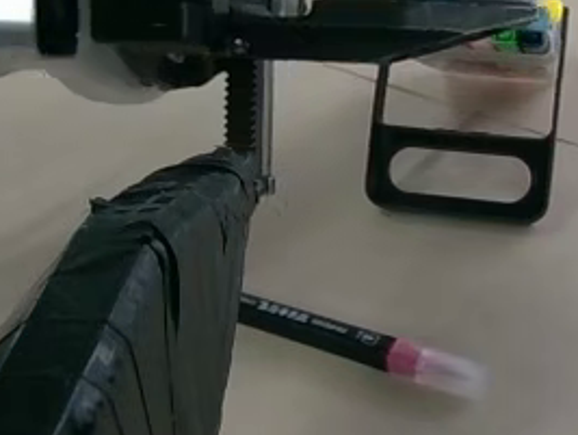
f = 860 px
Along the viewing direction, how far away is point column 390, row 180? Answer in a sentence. I'd estimate 34.1 centimeters.
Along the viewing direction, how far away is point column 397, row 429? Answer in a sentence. I'd estimate 26.5 centimeters.
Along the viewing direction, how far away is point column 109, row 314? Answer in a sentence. I'd estimate 6.8 centimeters.
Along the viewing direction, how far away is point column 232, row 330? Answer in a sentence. I'd estimate 9.8 centimeters.
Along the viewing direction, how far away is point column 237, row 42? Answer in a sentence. I'd estimate 21.4 centimeters.
